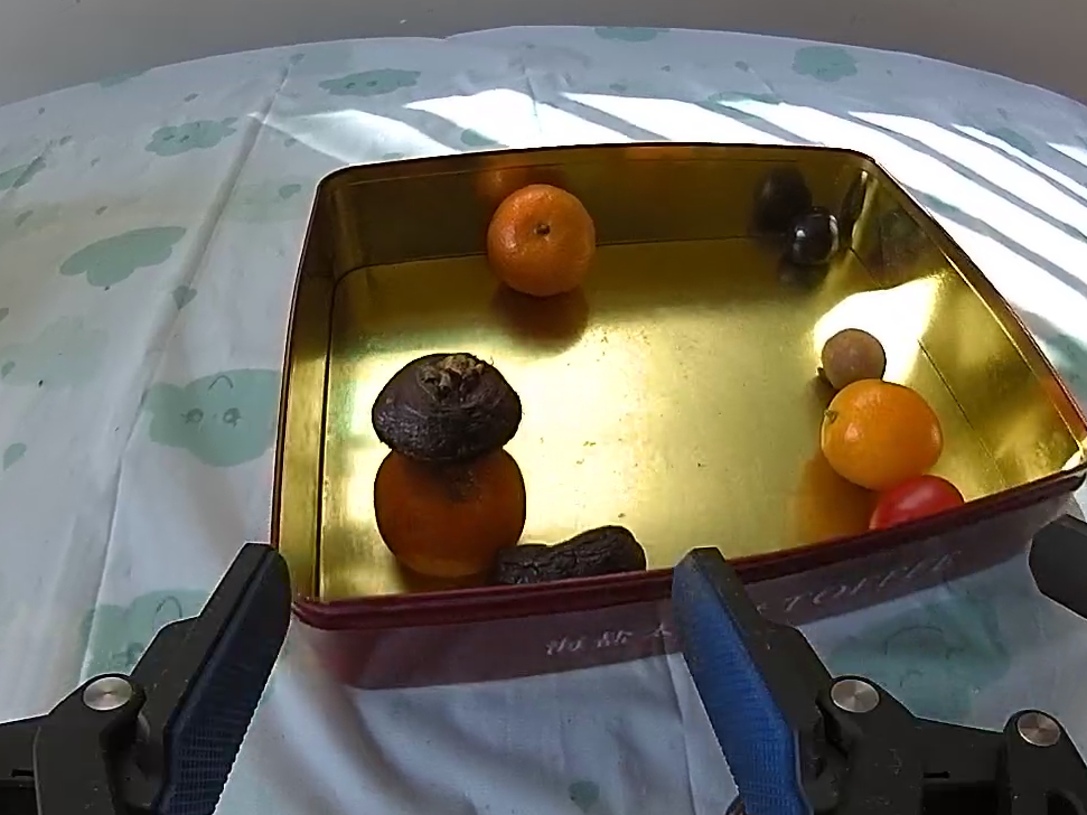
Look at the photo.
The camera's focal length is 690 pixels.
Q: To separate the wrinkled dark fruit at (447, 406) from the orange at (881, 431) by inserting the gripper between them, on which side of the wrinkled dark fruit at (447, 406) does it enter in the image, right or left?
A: right
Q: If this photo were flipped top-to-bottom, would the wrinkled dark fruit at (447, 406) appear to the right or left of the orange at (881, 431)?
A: left
